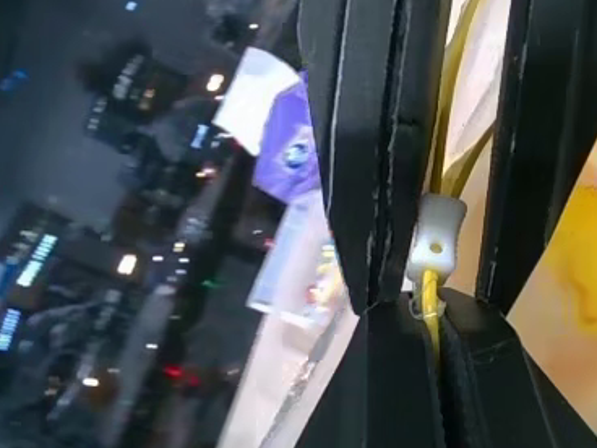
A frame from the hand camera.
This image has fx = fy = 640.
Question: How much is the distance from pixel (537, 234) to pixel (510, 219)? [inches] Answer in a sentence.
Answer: A straight line from pixel (537, 234) to pixel (510, 219) would be 0.2in long.

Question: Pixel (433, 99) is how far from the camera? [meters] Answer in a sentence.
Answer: The estimated depth of pixel (433, 99) from the camera is 0.091m.

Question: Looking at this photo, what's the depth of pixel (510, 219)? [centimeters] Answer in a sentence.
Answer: In this image, the depth of pixel (510, 219) is roughly 9.1cm.

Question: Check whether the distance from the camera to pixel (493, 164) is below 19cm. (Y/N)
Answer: Y

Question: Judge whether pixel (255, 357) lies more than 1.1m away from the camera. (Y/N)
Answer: N

